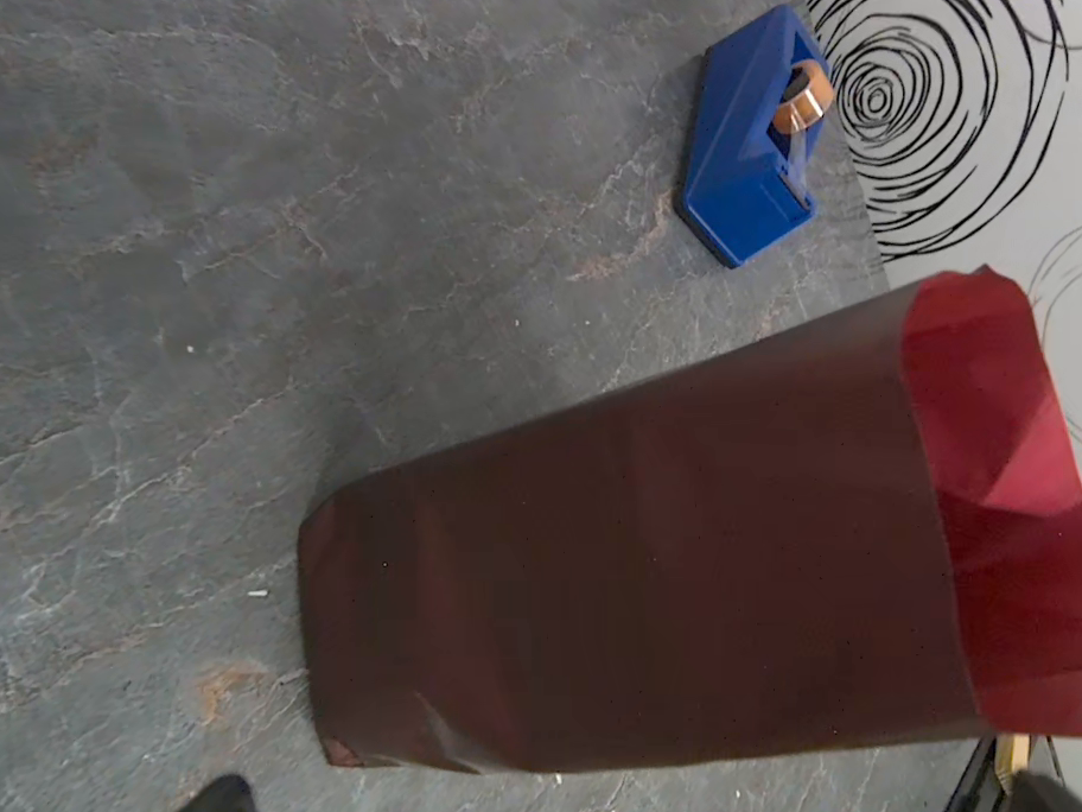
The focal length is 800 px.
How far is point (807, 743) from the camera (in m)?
0.159
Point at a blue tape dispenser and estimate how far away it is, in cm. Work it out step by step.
Pixel: (749, 138)
Opposite edges: (739, 266), (773, 7)
Span in the image = sqrt((773 - 739)^2 + (266 - 7)^2) = 261 px
True span ≈ 16.3 cm
Distance = focal length * true span / span in the image = 800 * 16.3 / 261 = 50.0 cm
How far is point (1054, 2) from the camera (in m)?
0.690
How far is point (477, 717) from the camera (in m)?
0.207
